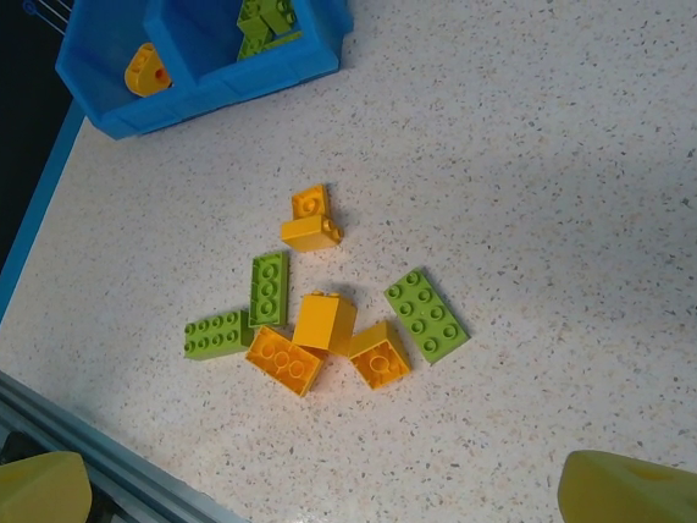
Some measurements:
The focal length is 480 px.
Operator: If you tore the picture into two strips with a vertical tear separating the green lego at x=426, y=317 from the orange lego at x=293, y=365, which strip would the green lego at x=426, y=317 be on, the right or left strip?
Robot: Right
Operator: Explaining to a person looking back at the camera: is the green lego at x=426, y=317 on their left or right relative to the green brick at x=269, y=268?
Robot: Left
